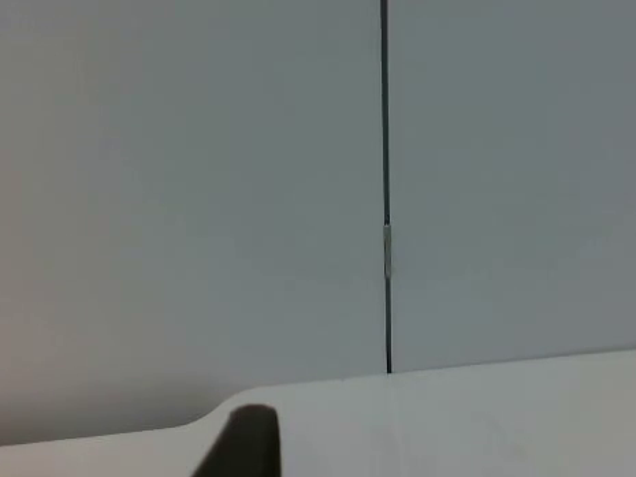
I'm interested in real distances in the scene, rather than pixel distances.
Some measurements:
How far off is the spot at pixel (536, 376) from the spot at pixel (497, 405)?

~4.4 cm

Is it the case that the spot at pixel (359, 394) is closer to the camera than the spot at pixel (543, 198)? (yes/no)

No

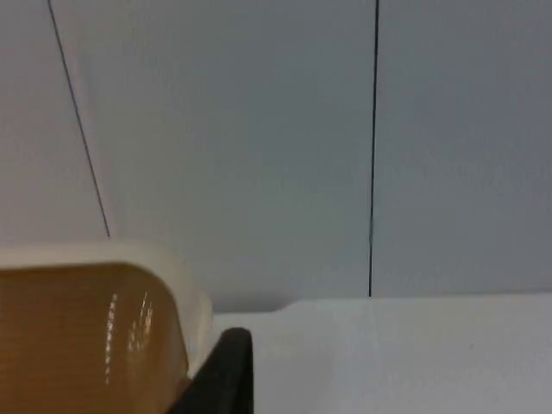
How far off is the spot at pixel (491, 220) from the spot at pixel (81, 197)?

~51.5 cm

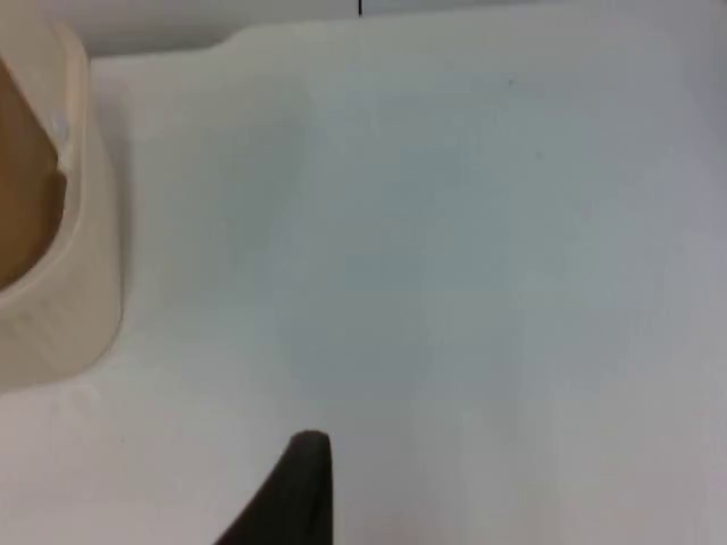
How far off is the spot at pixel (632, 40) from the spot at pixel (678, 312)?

~31.2 cm

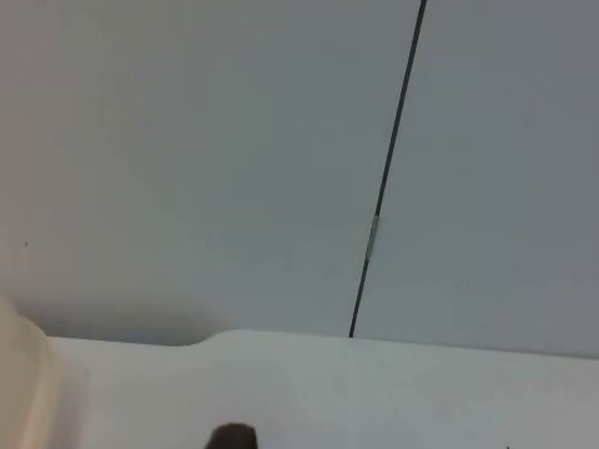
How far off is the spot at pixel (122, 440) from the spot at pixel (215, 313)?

~15.3 cm

